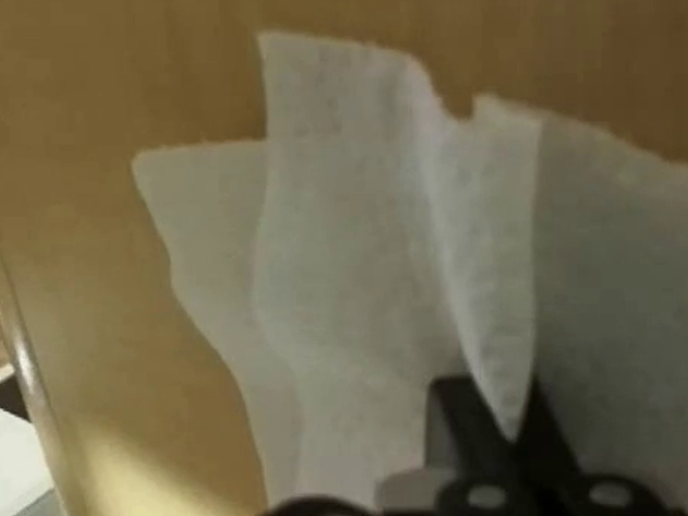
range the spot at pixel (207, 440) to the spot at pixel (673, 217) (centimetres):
13.0
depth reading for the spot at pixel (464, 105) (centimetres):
15.8
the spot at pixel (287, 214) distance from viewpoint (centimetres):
18.7
